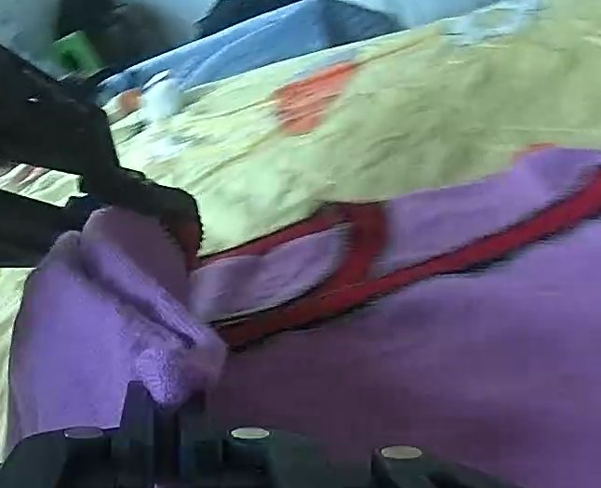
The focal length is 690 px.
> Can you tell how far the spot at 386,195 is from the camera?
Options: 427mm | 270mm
427mm
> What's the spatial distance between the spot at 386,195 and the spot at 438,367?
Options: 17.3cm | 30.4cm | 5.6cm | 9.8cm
17.3cm
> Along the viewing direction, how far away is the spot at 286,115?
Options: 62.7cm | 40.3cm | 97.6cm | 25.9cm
62.7cm
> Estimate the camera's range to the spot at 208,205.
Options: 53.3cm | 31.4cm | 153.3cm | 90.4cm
53.3cm
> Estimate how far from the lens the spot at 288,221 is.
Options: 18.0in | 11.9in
18.0in
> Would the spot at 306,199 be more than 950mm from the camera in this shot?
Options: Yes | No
No
